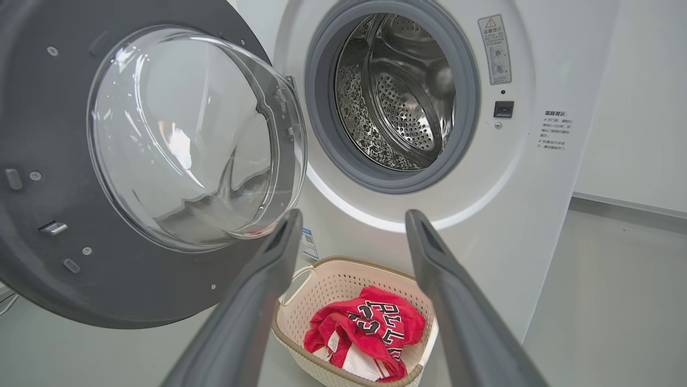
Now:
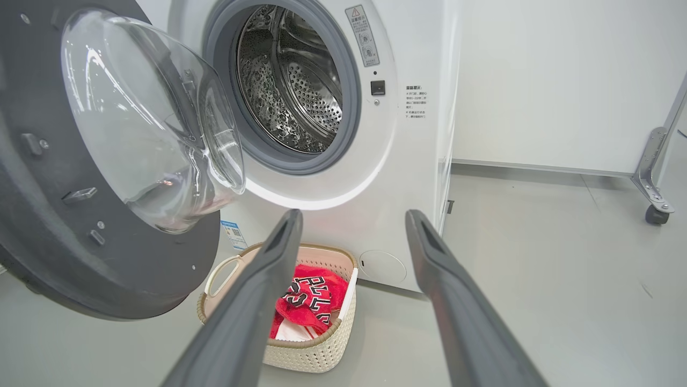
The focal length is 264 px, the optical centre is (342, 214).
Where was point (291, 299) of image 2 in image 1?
[361, 324]
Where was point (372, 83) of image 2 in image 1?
[497, 103]
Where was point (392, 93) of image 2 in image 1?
[522, 117]
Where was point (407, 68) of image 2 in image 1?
[550, 90]
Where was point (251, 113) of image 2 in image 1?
[342, 123]
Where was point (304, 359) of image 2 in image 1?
out of view
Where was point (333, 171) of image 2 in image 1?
[428, 194]
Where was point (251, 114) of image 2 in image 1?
[342, 124]
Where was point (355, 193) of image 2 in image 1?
[451, 223]
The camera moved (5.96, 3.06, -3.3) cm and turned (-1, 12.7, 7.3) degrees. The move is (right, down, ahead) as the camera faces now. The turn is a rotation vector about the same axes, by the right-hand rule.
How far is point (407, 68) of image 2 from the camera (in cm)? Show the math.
Match in image 1: (550, 90)
Lens distortion: too large to triangulate
Estimated depth ≈ 36.8 cm
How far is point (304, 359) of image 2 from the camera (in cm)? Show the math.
Match in image 1: out of view, so can't triangulate
Estimated depth ≈ 47.3 cm
